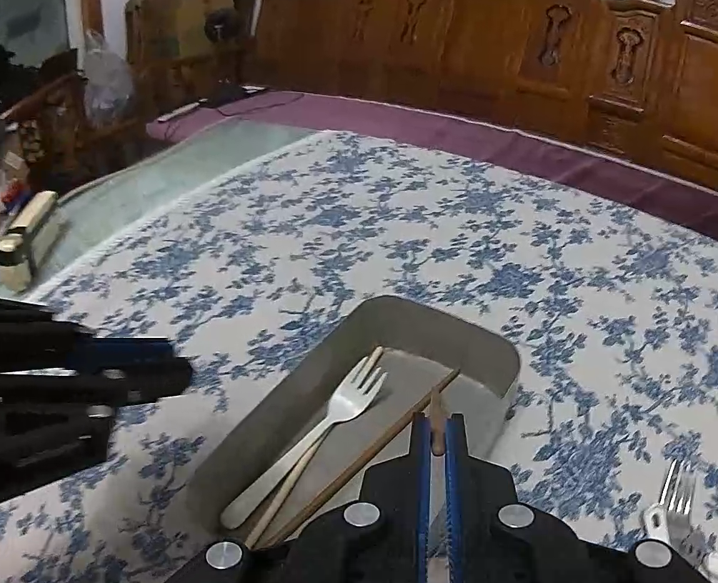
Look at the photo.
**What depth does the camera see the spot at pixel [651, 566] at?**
The depth is 0.052 m.

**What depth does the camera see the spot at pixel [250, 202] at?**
The depth is 0.586 m.

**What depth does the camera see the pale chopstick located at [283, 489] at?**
The depth is 0.257 m.

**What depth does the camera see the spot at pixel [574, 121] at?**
The depth is 1.072 m.

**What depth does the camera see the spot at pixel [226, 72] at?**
The depth is 1.730 m.

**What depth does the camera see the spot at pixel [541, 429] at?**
The depth is 0.279 m.

